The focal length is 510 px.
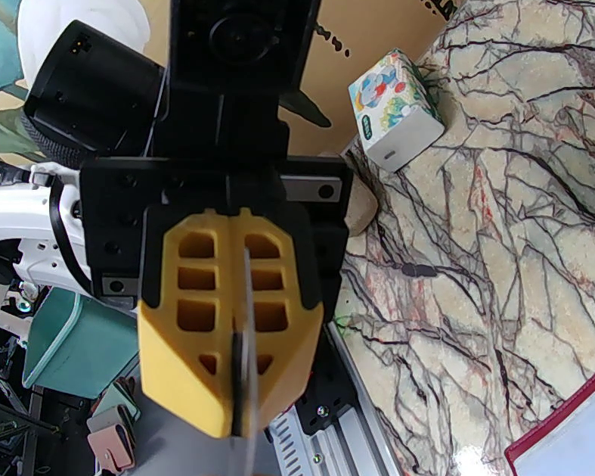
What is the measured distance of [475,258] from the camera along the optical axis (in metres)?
0.452

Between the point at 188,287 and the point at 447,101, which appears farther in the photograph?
the point at 447,101

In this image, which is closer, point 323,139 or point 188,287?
point 188,287

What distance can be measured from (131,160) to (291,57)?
2.56 inches

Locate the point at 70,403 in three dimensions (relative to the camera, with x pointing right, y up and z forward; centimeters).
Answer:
(-158.4, -121.7, 323.2)

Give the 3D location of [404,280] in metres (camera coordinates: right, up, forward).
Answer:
(0.109, -0.044, 0.512)

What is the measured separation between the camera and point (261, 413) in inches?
4.99

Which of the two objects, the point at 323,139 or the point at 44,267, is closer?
the point at 44,267

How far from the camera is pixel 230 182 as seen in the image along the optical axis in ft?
0.548

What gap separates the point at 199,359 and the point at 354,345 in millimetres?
416

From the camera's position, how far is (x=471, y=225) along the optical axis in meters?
0.474

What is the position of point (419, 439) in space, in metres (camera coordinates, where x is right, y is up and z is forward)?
(0.109, -0.173, 0.404)

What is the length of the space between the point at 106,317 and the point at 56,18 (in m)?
0.516

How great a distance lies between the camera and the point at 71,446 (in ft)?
9.517

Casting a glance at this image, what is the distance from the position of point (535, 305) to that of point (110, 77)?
0.351 metres

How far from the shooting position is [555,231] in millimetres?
393

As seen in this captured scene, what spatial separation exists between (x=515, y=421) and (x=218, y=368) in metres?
0.309

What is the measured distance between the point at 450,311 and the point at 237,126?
1.088ft

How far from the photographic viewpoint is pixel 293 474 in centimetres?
48.9

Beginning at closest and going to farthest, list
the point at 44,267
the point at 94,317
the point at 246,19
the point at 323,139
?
the point at 246,19, the point at 44,267, the point at 323,139, the point at 94,317

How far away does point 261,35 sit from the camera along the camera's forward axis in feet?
0.445

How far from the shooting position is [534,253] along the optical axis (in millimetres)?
402

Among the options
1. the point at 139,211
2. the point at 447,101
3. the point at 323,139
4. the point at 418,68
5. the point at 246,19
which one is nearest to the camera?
the point at 246,19
